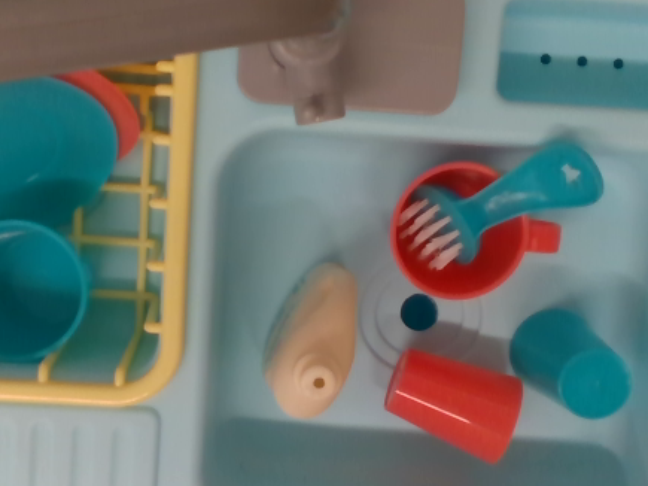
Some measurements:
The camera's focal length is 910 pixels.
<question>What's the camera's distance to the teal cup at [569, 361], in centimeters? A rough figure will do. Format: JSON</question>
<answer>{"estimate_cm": 39}</answer>
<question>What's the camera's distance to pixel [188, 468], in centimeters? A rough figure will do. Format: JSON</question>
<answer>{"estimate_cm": 37}</answer>
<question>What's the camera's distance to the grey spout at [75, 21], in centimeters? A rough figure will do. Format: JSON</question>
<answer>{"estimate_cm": 18}</answer>
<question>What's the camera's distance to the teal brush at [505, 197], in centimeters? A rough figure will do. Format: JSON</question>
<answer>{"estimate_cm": 38}</answer>
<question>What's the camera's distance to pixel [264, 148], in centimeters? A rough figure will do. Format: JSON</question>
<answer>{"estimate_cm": 41}</answer>
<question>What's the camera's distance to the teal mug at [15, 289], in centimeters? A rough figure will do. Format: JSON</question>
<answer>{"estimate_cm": 41}</answer>
